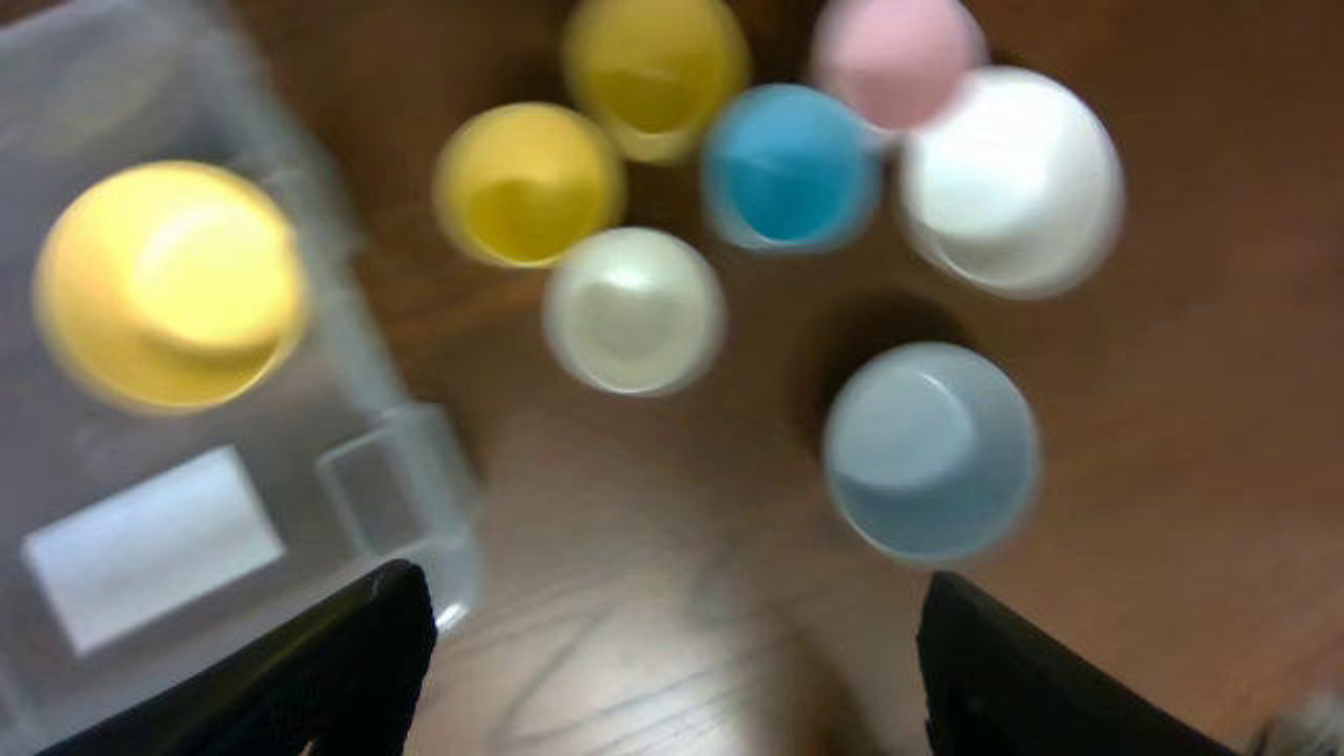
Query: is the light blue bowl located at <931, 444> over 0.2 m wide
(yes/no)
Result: No.
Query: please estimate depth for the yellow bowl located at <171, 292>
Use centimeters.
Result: 36.3 cm.
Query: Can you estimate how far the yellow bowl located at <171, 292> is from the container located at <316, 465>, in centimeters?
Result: 11.9 cm.
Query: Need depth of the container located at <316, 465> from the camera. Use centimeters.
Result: 39.1 cm.
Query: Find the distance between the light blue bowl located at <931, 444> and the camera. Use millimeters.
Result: 420 mm.
